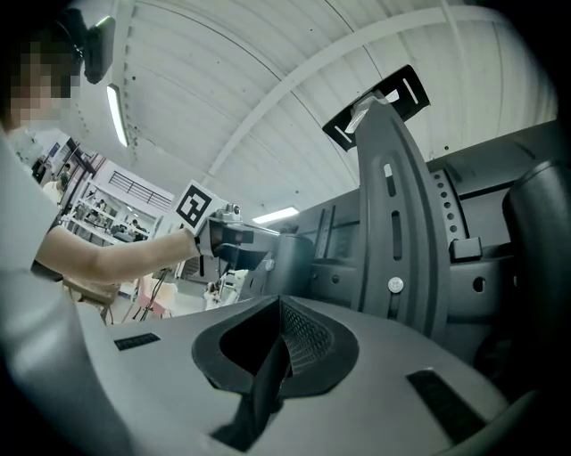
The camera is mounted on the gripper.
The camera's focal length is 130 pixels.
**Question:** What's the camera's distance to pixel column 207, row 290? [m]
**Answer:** 3.4 m.

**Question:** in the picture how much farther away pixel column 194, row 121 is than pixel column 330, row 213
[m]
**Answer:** 1.0 m.

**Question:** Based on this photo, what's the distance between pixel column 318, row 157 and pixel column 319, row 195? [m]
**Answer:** 0.8 m.

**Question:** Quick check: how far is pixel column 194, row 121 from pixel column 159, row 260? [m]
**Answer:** 2.0 m.

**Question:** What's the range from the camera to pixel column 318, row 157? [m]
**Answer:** 1.6 m.

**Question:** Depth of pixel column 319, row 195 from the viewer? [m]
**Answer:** 2.3 m.

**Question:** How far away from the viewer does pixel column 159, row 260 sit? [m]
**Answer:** 0.2 m.

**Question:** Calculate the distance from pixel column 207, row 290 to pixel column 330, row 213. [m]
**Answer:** 4.2 m.

